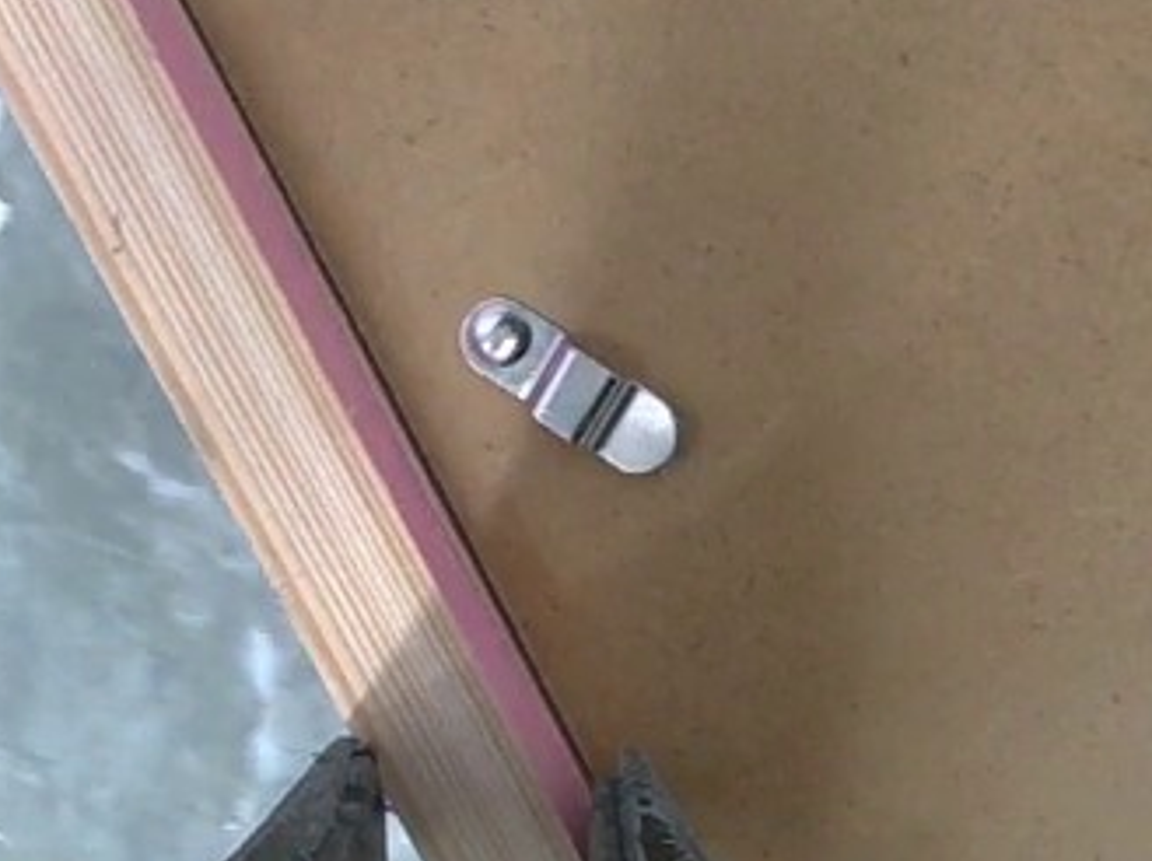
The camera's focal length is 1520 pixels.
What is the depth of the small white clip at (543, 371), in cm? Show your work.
True size ≈ 2.4 cm
Opposite edges: (466, 318), (668, 457)
Size in the image = sqrt((668 - 466)^2 + (457 - 318)^2) = 245 px
Depth = focal length * true size / size in the image = 1520 * 2.4 / 245 = 14.9 cm
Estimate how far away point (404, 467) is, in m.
0.149
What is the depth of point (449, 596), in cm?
14.9
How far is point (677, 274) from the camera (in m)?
0.141
